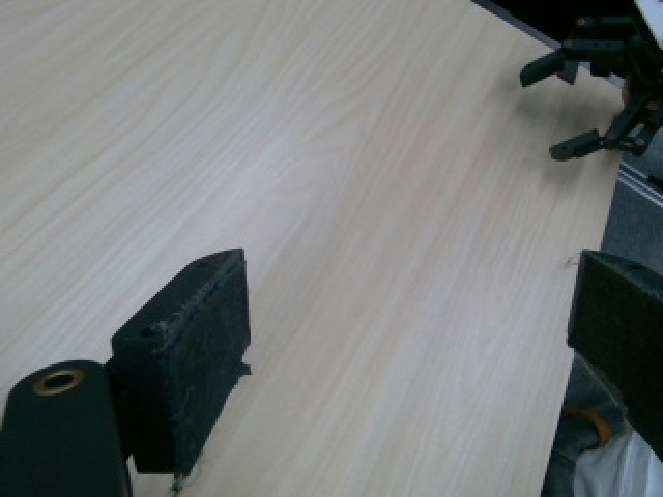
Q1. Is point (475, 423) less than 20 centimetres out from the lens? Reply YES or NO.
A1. NO

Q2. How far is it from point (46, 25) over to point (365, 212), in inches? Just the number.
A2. 11.1

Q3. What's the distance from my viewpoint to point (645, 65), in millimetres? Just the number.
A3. 341

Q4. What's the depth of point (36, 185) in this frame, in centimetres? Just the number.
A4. 30.6

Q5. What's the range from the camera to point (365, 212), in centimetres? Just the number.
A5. 34.4

